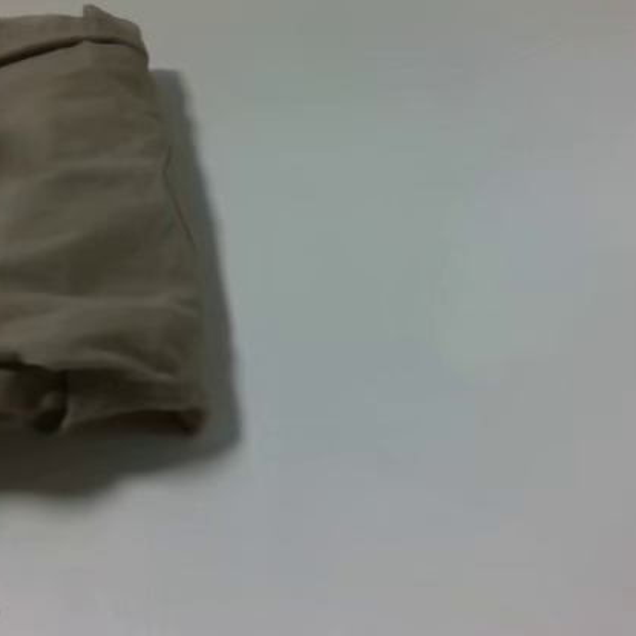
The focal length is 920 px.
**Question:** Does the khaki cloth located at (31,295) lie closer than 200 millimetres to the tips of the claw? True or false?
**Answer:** False

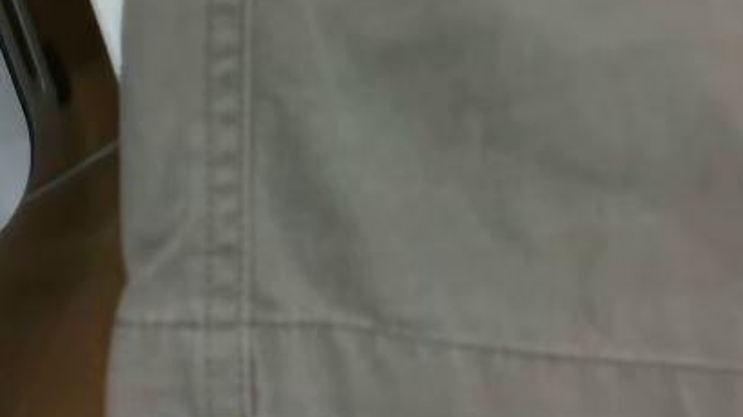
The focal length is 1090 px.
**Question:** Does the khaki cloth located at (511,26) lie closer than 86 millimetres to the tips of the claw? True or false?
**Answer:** False

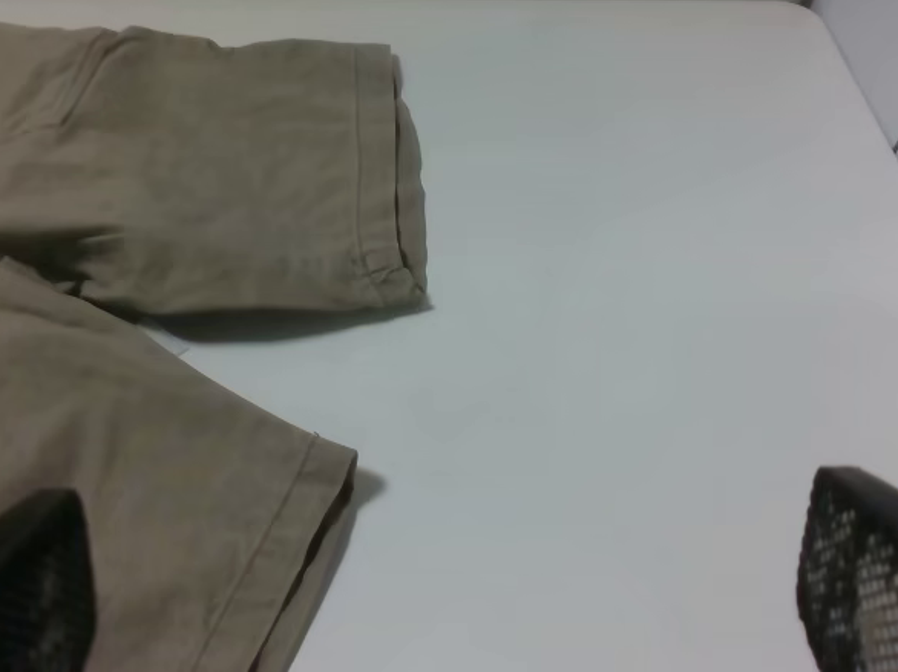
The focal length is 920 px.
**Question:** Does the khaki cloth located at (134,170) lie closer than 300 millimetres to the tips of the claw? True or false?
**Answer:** False

